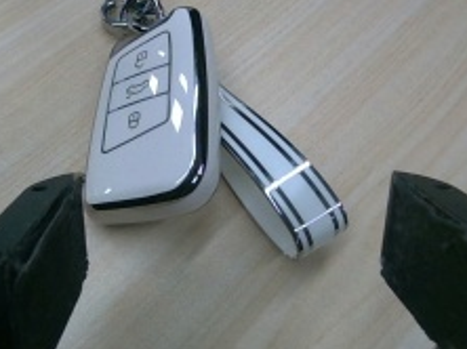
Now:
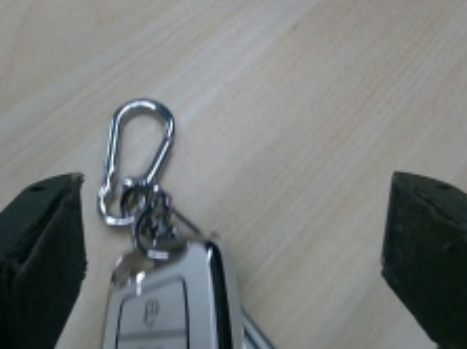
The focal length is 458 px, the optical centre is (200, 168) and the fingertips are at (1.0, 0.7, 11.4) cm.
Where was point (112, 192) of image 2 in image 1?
[114, 5]
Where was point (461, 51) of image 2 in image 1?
out of view
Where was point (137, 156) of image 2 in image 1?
out of view
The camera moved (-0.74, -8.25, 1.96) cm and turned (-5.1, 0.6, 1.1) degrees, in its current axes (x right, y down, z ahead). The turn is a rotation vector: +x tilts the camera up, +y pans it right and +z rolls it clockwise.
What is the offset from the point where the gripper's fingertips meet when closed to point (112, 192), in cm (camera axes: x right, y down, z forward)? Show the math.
Match in image 1: (114, 5)
Lens distortion: small
With the camera's turn undone = (114, 5) rotated by (5.1, -0.6, -1.1) degrees = (102, -41)
Shift in y = -41 − 192 = -233 px
Pixels from centre = -41 − 168 = -209 px
Depth = (focal length × move down − pixels from centre × move ahead) ÷ shift = (458 × (-8.25) − (-209) × 1.96) ÷ (-233) = (-3778.5 − (-409.64)) ÷ (-233) = -3368.86 ÷ (-233) = 14.5 cm
Right of the camera = (x − centre x) × depth ÷ focal length = (112 − 200) × 14.5 ÷ 458 = -2.8 cm
Down from the camera = (y − centre y) × depth ÷ focal length = (192 − 168) × 14.5 ÷ 458 = 0.8 cm
Offset = (right, down, depth) − fingertips = (-2.8, 0.8, 14.5) − (1.0, 0.7, 11.4) = (-3.8, 0.1, 3.1) cm
Between the fingers? no
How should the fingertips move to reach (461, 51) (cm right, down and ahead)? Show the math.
Match in image 1: out of view, so can't triangulate
Depth ≈ 17.7 cm
Right of the camera = (x − centre x) × depth ÷ focal length = (461 − 200) × 17.7 ÷ 458 = 10.1 cm
Down from the camera = (y − centre y) × depth ÷ focal length = (51 − 168) × 17.7 ÷ 458 = -4.5 cm
Offset = (right, down, depth) − fingertips = (10.1, -4.5, 17.7) − (1.0, 0.7, 11.4) = (9.1, -5.2, 6.3) cm
Between the fingers? no
